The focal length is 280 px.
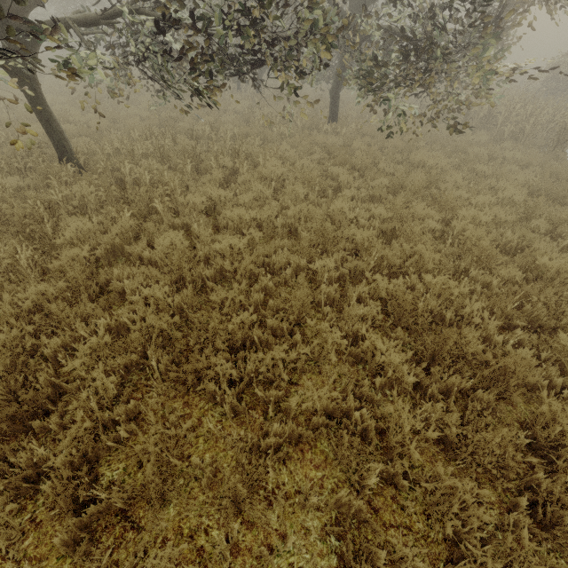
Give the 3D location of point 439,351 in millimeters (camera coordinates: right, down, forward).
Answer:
(1978, 851, 3607)

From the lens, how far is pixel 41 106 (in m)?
6.29

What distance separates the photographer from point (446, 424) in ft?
10.0

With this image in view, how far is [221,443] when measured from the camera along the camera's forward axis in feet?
9.71

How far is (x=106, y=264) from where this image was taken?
493 cm

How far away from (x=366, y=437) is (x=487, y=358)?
168 cm

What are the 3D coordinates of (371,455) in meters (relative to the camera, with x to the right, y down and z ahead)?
(0.83, 1.62, 2.69)

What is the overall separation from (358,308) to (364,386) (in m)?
1.10

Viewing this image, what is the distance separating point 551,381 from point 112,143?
420 inches

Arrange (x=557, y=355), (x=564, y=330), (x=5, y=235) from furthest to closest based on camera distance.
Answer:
1. (x=5, y=235)
2. (x=564, y=330)
3. (x=557, y=355)

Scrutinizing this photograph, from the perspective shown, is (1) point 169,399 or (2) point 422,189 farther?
(2) point 422,189

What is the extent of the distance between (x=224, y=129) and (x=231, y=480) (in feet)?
35.6

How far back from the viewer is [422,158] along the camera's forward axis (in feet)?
28.9

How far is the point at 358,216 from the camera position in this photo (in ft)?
21.0

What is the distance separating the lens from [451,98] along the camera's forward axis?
6992mm

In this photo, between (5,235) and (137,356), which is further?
(5,235)

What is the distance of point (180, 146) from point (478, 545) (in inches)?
402

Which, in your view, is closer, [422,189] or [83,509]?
[83,509]

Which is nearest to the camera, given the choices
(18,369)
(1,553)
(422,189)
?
(1,553)

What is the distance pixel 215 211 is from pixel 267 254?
2370 mm

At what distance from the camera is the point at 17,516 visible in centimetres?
244

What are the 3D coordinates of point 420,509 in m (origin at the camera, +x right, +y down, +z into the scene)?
(1.26, 2.09, 2.63)

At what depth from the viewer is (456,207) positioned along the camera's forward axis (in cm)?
620
